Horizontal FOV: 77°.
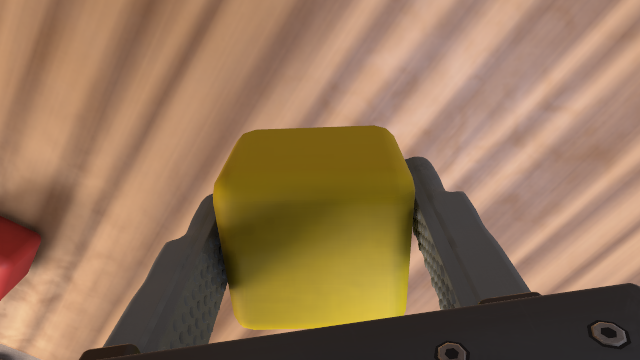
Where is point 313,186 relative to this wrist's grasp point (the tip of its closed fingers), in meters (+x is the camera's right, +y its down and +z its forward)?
(-0.001, -0.005, -0.042)

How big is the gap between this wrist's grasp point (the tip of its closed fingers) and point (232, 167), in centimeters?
4.4

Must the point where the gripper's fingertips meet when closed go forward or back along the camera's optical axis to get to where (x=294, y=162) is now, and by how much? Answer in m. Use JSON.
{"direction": "back", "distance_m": 0.034}

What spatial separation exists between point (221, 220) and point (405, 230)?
0.054 meters

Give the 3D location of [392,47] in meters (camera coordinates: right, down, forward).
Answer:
(0.054, -0.099, 0.298)

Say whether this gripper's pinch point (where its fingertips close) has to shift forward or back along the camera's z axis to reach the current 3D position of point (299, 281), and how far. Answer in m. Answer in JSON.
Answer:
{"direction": "back", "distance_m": 0.029}

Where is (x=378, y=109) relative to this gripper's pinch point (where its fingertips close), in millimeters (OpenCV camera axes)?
(48, -63, 167)

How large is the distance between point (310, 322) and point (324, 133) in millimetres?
64

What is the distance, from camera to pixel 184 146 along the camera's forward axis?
337mm

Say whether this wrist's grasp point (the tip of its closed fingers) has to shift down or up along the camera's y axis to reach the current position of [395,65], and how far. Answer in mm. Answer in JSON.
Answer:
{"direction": "up", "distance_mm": 94}

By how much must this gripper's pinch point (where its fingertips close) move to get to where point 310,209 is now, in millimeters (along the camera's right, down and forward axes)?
(-2, 1, -41)

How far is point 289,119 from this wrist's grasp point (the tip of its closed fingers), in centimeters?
18.3

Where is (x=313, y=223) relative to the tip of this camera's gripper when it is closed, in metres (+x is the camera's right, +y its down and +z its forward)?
(-0.001, 0.005, -0.039)

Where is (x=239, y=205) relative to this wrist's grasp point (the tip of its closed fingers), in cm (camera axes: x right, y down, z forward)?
(-2.1, 0.0, -4.1)

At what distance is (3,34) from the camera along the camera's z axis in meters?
0.299

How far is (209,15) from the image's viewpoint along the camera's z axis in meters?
0.290

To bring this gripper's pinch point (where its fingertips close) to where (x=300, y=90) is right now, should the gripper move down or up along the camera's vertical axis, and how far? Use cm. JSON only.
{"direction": "up", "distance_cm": 7.7}

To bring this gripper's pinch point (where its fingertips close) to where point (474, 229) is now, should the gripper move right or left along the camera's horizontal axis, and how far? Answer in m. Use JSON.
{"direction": "right", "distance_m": 0.040}

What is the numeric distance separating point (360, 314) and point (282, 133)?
67mm

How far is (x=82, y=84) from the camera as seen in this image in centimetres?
31.5
